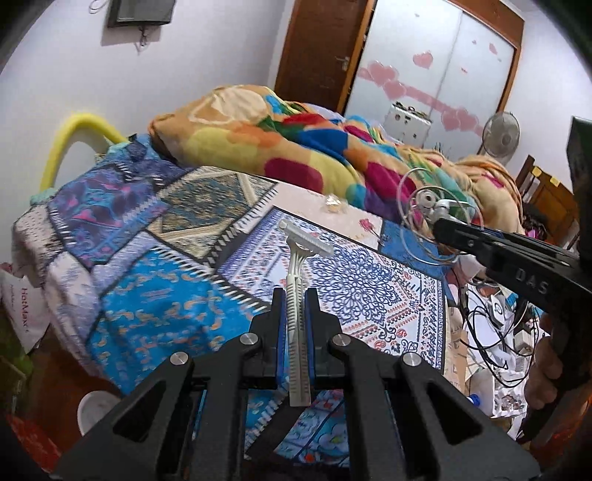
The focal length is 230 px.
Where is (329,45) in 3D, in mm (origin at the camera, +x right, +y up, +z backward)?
(376, 2207, -1871)

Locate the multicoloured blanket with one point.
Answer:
(296, 148)

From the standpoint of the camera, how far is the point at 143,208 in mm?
324

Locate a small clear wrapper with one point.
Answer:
(332, 201)

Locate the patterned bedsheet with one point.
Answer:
[155, 307]

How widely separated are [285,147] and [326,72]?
238.4 centimetres

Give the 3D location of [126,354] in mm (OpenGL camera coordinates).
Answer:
(-205, -140, -190)

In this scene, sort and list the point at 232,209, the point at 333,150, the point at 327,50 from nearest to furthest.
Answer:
the point at 232,209 < the point at 333,150 < the point at 327,50

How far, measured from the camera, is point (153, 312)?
0.213 meters

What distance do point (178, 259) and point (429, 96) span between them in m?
2.273

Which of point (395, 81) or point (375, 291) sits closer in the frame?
point (375, 291)

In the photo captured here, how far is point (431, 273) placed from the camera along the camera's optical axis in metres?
0.344

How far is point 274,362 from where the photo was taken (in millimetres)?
67

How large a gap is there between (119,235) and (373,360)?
1.195 ft

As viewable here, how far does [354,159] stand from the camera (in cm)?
51.3

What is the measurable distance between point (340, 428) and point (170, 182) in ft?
1.585

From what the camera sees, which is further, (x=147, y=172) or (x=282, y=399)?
(x=147, y=172)

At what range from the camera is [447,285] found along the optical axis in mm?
357

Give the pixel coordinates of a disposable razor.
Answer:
(297, 281)

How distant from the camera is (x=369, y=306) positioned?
27.7cm

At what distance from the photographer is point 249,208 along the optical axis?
379 millimetres
